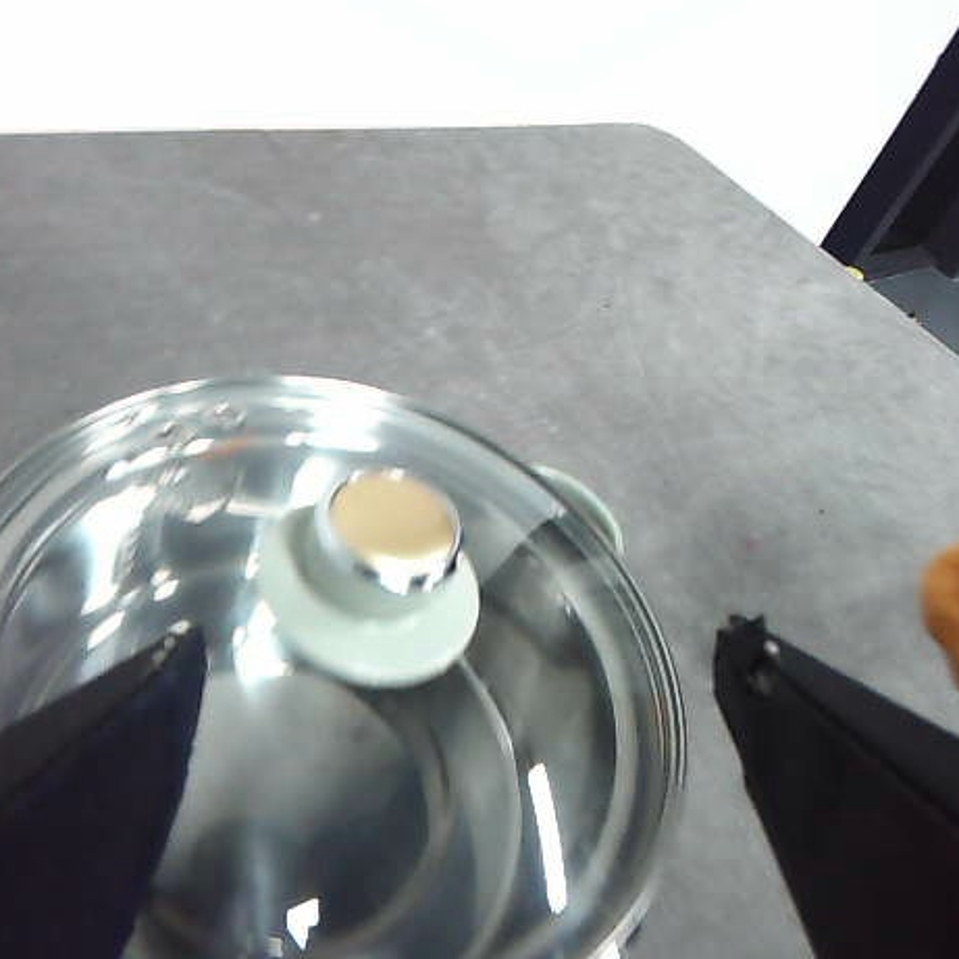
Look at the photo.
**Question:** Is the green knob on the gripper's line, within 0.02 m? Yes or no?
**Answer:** no

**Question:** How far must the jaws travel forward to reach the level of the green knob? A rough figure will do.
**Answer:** The forward offset of the green knob from the gripper's fingertips along the approach axis is 0.12 m.

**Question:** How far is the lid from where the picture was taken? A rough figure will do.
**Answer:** Along the camera's viewing axis, the lid is 0.27 m out.

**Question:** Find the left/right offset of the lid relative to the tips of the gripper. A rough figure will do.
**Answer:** Measured left/right from the fingertips, the lid sits 0.04 m to the left.

